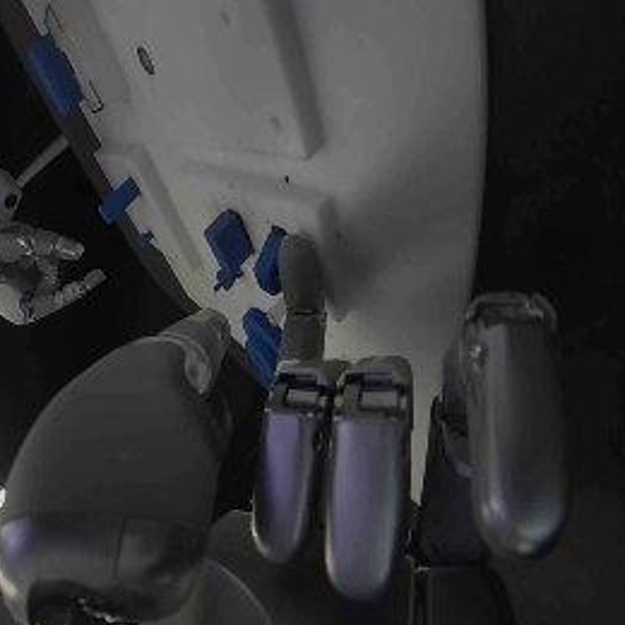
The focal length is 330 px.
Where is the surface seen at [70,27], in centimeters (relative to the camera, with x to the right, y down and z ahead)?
(-13.7, -14.4, 13.1)

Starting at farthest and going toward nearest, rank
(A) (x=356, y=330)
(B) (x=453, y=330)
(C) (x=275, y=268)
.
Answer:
1. (A) (x=356, y=330)
2. (C) (x=275, y=268)
3. (B) (x=453, y=330)

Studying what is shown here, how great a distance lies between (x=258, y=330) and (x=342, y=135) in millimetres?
162

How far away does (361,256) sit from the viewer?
0.127 meters

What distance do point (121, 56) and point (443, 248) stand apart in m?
0.194

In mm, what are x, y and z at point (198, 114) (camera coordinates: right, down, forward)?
(-47, -70, 126)

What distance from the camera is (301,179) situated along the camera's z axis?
0.403 ft

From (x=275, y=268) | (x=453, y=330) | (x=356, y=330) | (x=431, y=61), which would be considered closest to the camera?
(x=431, y=61)

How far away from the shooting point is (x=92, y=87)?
6.16 inches

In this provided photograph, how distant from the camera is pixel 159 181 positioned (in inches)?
9.21

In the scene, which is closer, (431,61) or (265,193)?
(431,61)

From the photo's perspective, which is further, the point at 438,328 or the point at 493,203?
the point at 438,328

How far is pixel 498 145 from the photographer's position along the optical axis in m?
0.070

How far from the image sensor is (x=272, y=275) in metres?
0.137

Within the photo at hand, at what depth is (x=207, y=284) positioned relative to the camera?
0.316 metres

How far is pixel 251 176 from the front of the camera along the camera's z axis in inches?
5.53

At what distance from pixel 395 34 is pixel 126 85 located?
7.26 inches

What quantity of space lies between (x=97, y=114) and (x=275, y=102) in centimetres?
26.4

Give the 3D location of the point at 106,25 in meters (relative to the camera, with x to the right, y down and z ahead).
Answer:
(-0.113, -0.140, 0.138)

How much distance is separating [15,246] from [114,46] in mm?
246

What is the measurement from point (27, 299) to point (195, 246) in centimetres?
22.4

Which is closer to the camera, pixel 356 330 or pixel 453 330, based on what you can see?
pixel 453 330

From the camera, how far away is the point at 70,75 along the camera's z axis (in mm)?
195
